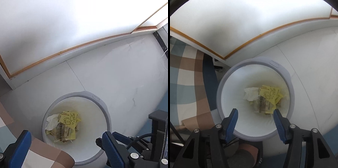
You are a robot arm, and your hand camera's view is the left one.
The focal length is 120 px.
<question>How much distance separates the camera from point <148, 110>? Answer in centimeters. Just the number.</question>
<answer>73.0</answer>
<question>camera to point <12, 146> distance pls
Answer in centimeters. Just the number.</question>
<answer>6.9</answer>
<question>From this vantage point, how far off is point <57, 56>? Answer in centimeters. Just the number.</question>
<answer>45.7</answer>
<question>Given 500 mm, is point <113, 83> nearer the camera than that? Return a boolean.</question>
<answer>false</answer>
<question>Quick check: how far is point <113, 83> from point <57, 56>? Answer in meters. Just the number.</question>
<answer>0.363</answer>
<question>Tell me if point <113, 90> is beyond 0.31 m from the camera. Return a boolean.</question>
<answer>true</answer>
